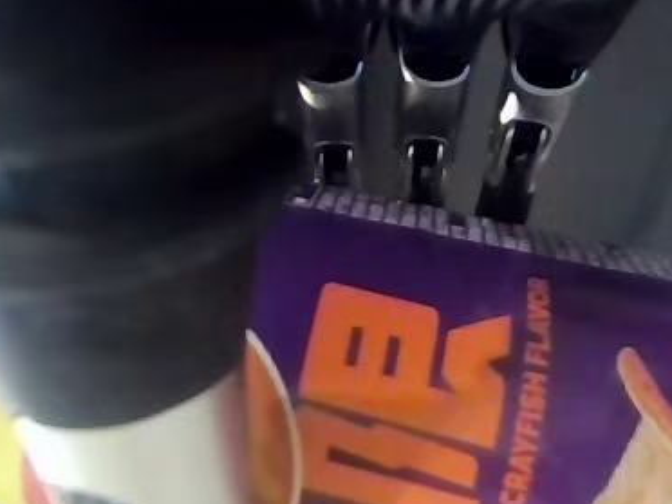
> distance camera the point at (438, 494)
8.9 cm.
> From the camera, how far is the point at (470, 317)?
9.4 cm.
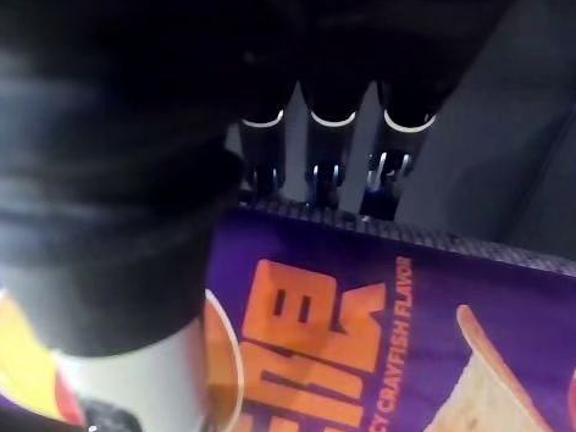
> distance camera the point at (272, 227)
9.8 cm.
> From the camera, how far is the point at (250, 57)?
5.5 cm.
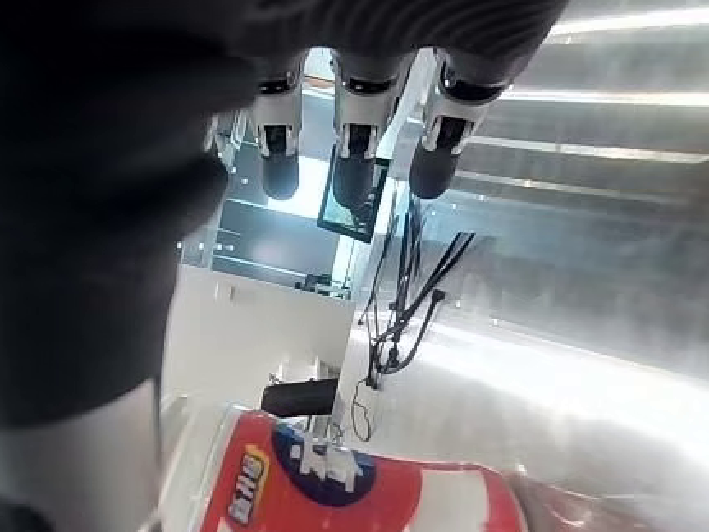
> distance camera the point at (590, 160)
14.9 cm.
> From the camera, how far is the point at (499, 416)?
16.3 cm.
